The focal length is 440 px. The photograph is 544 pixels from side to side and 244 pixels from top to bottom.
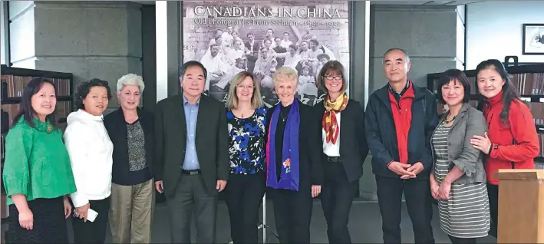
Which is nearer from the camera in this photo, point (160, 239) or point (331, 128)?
point (331, 128)

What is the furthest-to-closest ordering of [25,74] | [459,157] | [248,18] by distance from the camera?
[25,74] > [248,18] > [459,157]

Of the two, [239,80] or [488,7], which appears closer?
[239,80]

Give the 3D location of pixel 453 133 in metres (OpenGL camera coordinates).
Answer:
(1.09, -0.07, -2.67)

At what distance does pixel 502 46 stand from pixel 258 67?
479 cm

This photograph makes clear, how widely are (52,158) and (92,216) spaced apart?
0.47 m

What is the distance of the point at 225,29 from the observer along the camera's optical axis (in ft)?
11.9

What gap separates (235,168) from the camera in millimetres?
2959

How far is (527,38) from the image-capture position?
6777 mm

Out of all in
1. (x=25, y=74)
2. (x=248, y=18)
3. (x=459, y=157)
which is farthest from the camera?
(x=25, y=74)

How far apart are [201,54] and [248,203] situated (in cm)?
135

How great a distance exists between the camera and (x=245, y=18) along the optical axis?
3639 millimetres

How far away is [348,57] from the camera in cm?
374

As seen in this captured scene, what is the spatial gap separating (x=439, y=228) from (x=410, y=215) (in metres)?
1.46

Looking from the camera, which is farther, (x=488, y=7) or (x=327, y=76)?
(x=488, y=7)

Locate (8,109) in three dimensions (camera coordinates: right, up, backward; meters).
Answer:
(-2.35, 0.11, -3.95)

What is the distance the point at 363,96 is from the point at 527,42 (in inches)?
175

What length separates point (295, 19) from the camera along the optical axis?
3662 millimetres

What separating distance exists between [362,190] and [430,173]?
9.70ft

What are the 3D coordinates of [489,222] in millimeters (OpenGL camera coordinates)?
(1322, -607, -2693)

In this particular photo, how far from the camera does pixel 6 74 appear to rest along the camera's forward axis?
3.95 m

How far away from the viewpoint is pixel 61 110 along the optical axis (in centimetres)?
509

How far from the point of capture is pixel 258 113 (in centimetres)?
300
